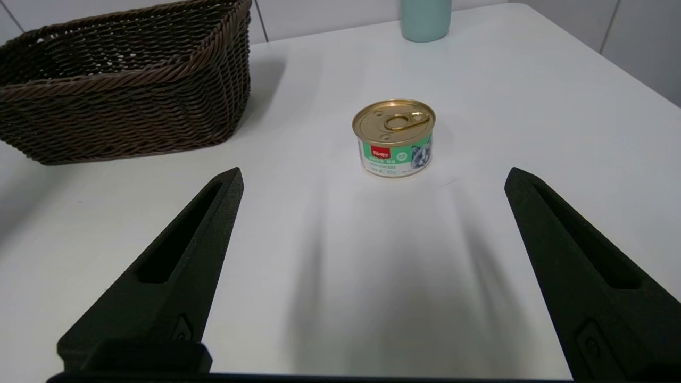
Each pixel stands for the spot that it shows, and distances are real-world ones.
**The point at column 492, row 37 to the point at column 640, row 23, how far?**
0.297 meters

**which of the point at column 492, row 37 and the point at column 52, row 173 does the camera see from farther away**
the point at column 492, row 37

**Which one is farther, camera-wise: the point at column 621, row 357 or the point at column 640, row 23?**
the point at column 640, row 23

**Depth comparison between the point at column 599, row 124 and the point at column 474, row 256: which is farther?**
the point at column 599, row 124

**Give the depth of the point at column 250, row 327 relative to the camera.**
0.208 meters

